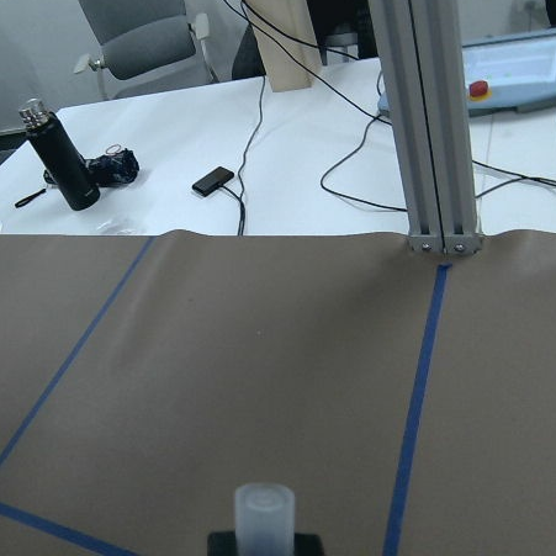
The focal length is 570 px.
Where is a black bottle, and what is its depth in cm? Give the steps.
Location: (47, 136)
Edges: (27, 103), (89, 206)
Size in pixels = √((89 - 27)² + (206 - 103)²) = 120 px
Real size ≈ 23.2 cm
Depth = focal length × real size / size in pixels = 570 × 23.2 / 120 = 110.2 cm
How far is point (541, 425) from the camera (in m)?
0.432
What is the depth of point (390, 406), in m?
0.489
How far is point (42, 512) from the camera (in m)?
0.531
